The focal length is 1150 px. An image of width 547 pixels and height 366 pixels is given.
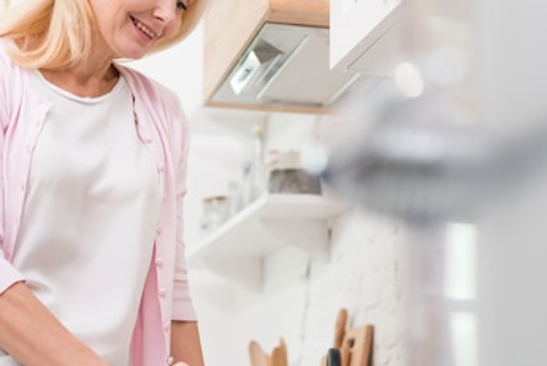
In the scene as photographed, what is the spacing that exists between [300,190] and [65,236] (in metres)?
1.32

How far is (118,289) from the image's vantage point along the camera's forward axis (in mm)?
1355

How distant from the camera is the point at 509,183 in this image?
0.48 m

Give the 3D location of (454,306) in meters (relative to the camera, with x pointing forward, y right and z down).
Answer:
(0.52, 0.08, 0.06)

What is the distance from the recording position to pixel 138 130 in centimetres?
144

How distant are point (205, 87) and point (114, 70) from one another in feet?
3.90

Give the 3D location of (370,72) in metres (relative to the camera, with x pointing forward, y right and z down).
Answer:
(1.82, 0.15, -0.18)

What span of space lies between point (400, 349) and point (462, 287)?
1.73m

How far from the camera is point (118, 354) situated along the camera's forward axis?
1.36 metres

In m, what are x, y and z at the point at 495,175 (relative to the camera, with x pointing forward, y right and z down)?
(0.49, 0.09, 0.00)

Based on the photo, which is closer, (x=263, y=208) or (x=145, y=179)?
(x=145, y=179)

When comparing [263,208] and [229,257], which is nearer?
[263,208]

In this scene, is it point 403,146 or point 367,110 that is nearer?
point 403,146

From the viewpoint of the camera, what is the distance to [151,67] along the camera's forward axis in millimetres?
3841

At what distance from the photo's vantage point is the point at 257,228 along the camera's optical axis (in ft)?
9.69

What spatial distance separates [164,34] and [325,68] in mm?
732

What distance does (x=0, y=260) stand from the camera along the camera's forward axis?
47.8 inches

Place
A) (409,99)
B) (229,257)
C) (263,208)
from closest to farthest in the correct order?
(409,99)
(263,208)
(229,257)

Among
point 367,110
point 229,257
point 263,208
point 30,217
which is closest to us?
point 367,110

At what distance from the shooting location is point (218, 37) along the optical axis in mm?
2495

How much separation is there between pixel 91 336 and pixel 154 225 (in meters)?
0.17

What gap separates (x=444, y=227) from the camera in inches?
20.7

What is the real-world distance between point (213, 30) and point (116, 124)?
47.2 inches
